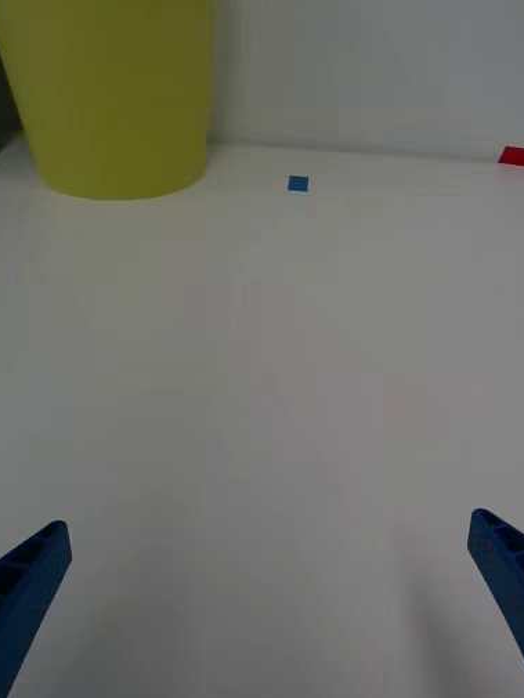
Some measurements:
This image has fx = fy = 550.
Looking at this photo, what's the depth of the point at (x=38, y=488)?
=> Around 23.1 centimeters.
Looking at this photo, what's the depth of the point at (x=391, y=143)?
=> Around 61.2 centimeters.
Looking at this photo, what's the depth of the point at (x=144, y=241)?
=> Around 42.2 centimeters.
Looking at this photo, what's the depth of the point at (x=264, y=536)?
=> Around 21.8 centimeters.
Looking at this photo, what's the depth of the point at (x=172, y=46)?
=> Around 41.9 centimeters.
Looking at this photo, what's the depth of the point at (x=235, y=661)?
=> Around 17.8 centimeters.
